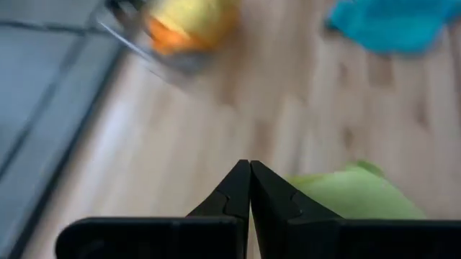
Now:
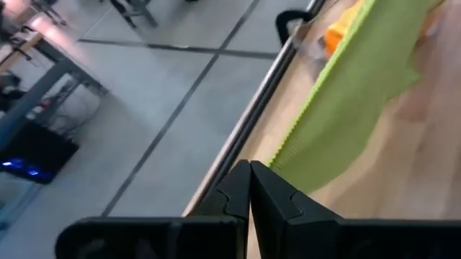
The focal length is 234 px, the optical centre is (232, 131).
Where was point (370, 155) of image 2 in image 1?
[190, 140]
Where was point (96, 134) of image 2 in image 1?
out of view
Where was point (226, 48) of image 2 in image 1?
[92, 25]
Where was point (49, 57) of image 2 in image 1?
out of view
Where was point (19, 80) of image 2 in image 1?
out of view
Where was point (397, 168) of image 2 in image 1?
[210, 149]
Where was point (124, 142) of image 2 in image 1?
out of view
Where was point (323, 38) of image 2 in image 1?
[151, 23]
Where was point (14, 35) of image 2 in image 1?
out of view
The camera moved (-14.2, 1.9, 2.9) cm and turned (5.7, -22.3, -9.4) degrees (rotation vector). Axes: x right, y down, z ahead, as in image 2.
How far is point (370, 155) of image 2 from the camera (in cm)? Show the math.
Match in image 1: (190, 140)
Lens distortion: small
With the camera's turn undone = (190, 140) rotated by (-5.7, 22.3, 9.4) degrees = (279, 164)
Disparity in x = 279 − 370 = -91 px
Pixels from centre = 279 − 232 = 47 px
Depth = (focal length × move right − pixels from centre × move ahead) / disparity = (234 × (-14.2) − 47 × 2.9) / (-91) = (-3322.8 − 136.3) / (-91) = -3459.1 / (-91) = 38.0 cm
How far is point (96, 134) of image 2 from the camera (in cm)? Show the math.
Match in image 1: out of view, so can't triangulate
Depth ≈ 239.6 cm
